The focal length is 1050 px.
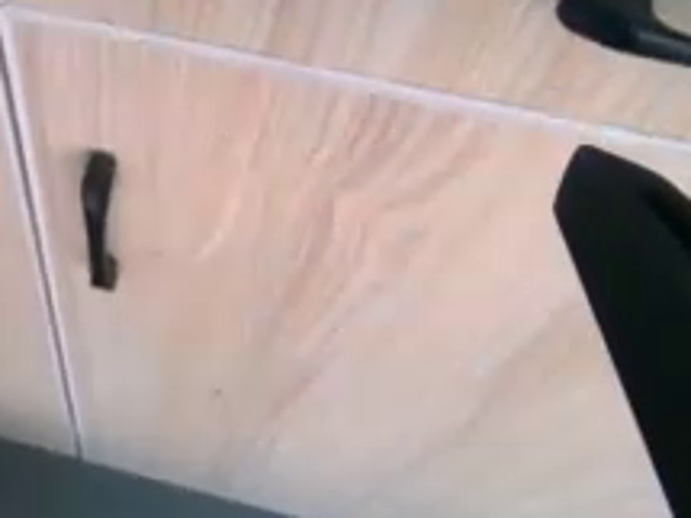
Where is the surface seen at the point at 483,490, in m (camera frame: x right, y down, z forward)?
(0.092, 0.163, 0.796)

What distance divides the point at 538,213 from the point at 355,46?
0.388 feet

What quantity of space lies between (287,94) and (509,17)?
81mm

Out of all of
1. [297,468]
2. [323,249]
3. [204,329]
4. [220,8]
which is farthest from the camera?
[297,468]

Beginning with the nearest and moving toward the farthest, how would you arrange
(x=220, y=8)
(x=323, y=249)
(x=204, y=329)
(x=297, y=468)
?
(x=220, y=8), (x=323, y=249), (x=204, y=329), (x=297, y=468)

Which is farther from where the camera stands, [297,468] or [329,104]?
[297,468]

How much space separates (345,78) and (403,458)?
0.445 meters

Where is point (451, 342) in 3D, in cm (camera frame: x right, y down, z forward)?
(4.9, 4.1, 54.6)

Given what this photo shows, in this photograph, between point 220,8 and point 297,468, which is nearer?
point 220,8

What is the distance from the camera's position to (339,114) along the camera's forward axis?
37.1 cm

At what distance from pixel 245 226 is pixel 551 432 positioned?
10.74 inches

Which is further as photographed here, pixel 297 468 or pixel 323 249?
pixel 297 468

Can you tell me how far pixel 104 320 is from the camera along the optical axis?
0.603 m

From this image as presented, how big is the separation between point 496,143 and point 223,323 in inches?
9.44

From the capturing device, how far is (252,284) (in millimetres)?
520

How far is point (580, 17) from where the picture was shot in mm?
290

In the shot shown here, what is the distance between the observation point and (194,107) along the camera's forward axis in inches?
14.83

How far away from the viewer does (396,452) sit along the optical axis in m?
0.745

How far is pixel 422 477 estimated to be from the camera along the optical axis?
2.609 feet

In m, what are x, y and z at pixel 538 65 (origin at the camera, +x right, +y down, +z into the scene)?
(0.055, -0.058, 0.336)

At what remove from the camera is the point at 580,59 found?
33.0 centimetres

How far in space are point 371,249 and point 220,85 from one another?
0.419 ft

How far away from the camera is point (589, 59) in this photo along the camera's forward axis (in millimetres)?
329
